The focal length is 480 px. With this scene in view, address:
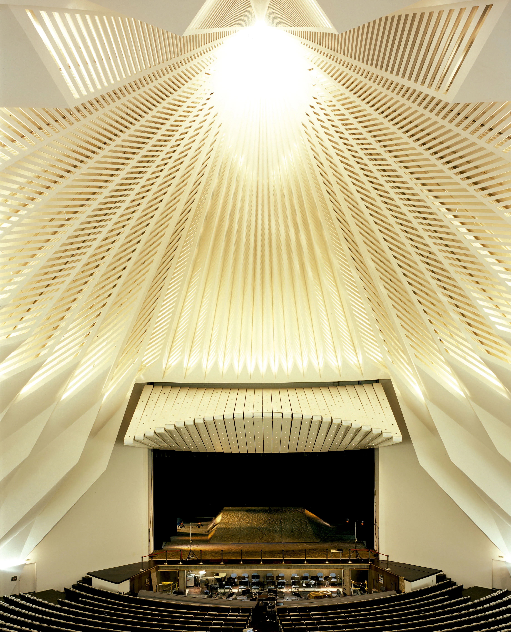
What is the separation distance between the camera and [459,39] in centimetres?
610

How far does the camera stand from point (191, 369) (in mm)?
15898

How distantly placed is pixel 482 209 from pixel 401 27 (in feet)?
11.6

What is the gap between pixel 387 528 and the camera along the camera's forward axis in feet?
54.7

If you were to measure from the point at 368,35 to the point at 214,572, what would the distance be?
661 inches

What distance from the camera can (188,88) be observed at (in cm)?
907

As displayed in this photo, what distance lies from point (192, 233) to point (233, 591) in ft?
39.3

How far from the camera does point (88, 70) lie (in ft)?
19.5

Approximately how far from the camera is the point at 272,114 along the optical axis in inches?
416

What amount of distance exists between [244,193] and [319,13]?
5.99m

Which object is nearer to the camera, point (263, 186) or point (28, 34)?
point (28, 34)

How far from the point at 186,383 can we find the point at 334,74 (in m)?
11.0

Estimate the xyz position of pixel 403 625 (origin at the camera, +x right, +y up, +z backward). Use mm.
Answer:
(3186, -6665, -10352)

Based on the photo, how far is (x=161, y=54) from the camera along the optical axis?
7281 mm

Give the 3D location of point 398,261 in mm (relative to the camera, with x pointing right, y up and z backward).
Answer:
(3436, 1307, -11602)

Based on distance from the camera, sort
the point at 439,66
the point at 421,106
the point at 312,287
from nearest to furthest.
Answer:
1. the point at 439,66
2. the point at 421,106
3. the point at 312,287

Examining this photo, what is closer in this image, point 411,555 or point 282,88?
point 282,88

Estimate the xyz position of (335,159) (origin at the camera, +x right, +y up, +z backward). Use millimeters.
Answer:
(1720, 3378, -10367)

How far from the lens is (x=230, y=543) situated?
723 inches

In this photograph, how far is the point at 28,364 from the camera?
947 centimetres

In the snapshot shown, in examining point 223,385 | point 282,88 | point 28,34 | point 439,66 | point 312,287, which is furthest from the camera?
point 223,385

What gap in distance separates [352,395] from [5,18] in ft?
46.1

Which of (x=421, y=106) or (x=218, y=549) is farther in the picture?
(x=218, y=549)
